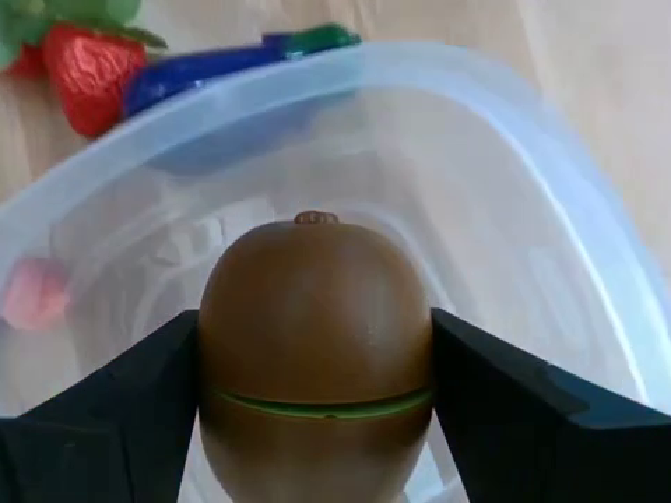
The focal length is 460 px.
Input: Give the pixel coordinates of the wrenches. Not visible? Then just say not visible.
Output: not visible
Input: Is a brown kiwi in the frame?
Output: yep
